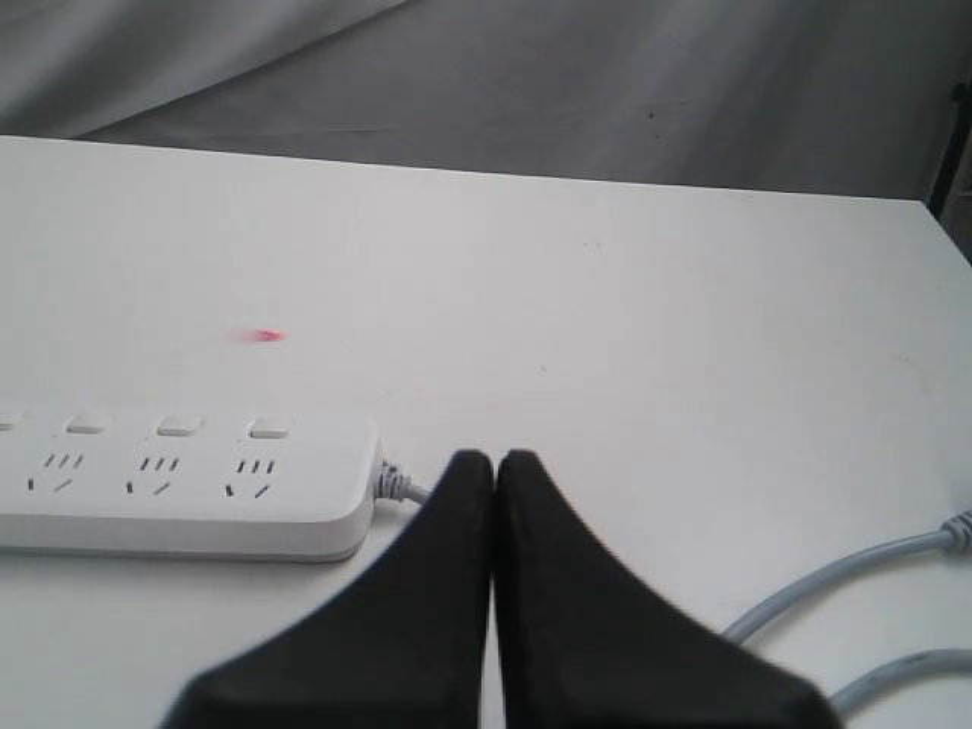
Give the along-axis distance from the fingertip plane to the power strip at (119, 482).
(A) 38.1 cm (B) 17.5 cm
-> (B)
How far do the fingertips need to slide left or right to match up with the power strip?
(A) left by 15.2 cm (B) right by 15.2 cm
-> (A)
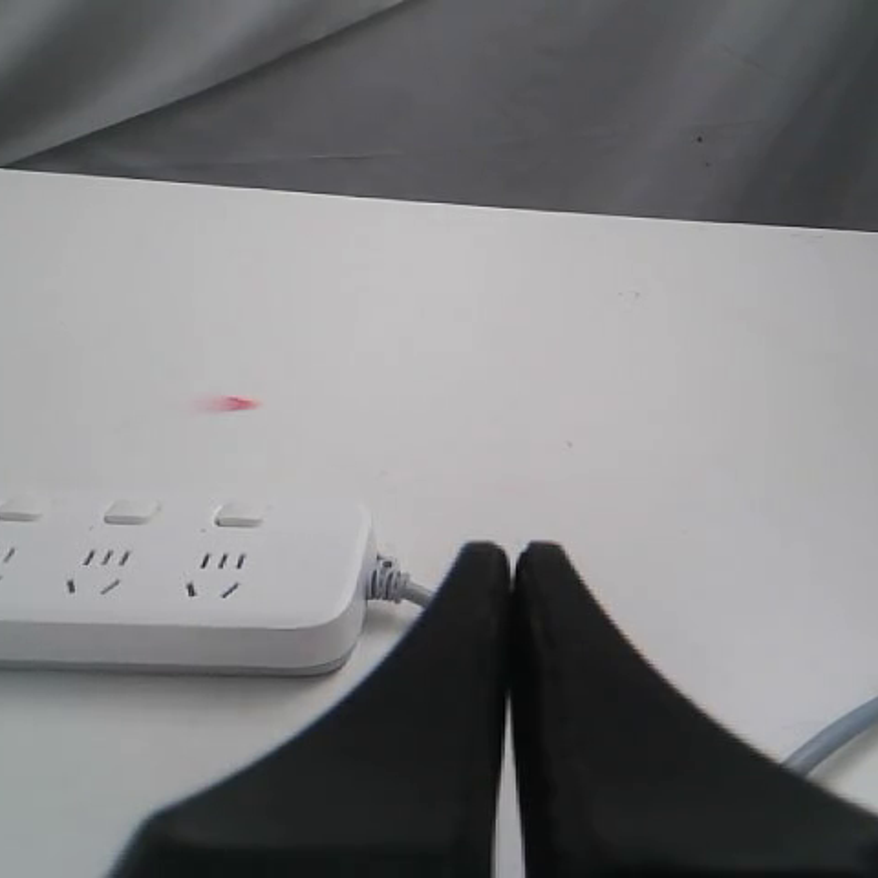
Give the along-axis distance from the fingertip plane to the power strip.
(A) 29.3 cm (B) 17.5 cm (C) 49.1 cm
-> (B)
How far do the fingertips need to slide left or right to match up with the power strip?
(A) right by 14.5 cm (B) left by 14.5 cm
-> (B)
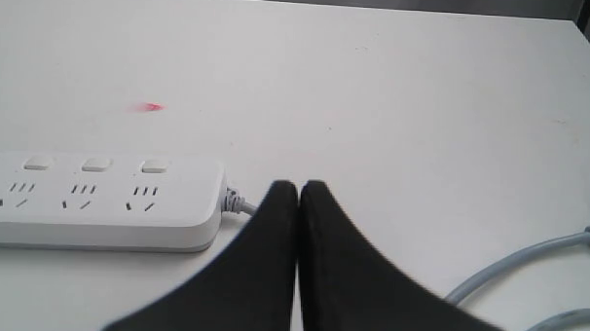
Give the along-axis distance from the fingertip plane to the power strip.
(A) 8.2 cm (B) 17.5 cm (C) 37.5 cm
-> (B)
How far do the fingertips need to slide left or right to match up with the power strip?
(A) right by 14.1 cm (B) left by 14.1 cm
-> (B)
